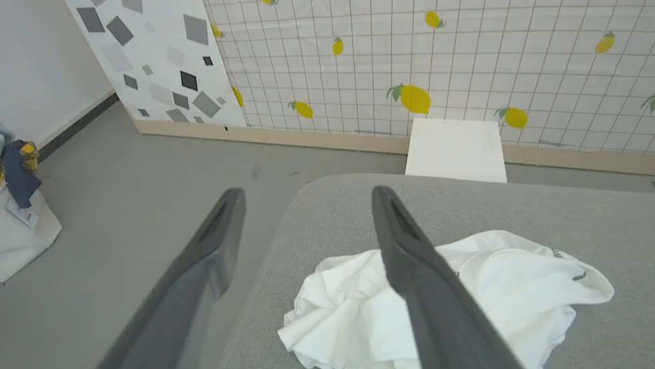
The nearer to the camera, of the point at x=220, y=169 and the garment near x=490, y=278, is the garment near x=490, y=278.
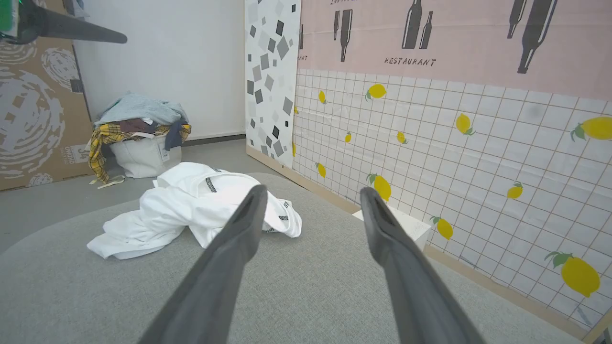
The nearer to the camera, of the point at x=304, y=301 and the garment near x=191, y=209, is the point at x=304, y=301.
